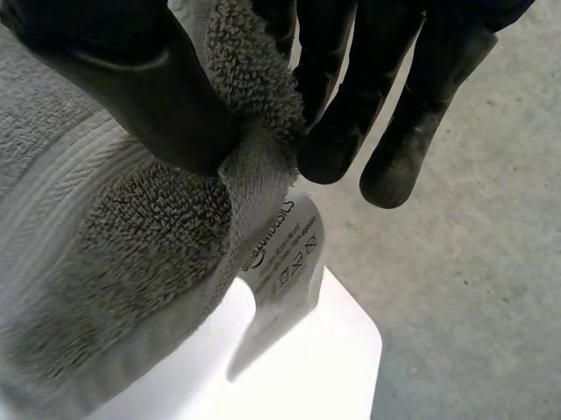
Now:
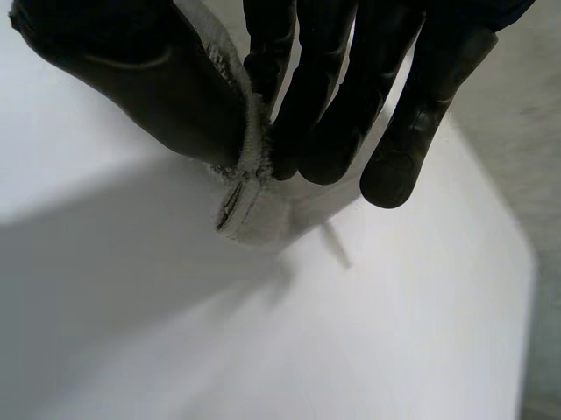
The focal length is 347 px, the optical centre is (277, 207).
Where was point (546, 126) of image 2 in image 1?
[361, 235]
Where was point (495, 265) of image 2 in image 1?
[341, 359]
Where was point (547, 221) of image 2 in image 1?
[383, 307]
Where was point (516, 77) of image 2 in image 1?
[333, 202]
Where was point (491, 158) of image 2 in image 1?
[332, 262]
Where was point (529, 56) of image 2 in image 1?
[336, 187]
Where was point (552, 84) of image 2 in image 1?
[356, 206]
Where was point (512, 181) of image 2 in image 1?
[351, 278]
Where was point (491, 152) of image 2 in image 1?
[331, 257]
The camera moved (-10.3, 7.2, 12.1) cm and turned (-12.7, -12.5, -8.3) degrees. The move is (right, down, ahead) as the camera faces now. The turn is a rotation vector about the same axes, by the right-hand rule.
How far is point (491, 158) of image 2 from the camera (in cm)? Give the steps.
Same point in image 1: (332, 262)
Lens distortion: small
With the camera's turn undone = (332, 262) rotated by (12.7, 12.5, 8.3) degrees = (409, 199)
Shift in x = 409 - 491 = -82 px
Pixels from centre = 409 - 277 = 132 px
Depth = (focal length · move right - pixels from centre · move ahead) / shift = (347 · (-10.3) - 132 · 12.1) / (-82) = (-3574.1 - 1597.2) / (-82) = -5171.3 / (-82) = 63.1 cm
